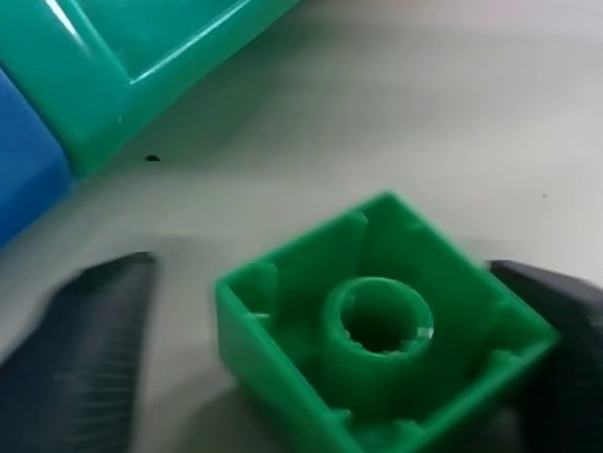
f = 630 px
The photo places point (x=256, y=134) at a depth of 135mm.
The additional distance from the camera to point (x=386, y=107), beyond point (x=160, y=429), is 53mm.
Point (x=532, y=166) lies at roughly 136mm from the camera.
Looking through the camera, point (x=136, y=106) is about 97mm away.
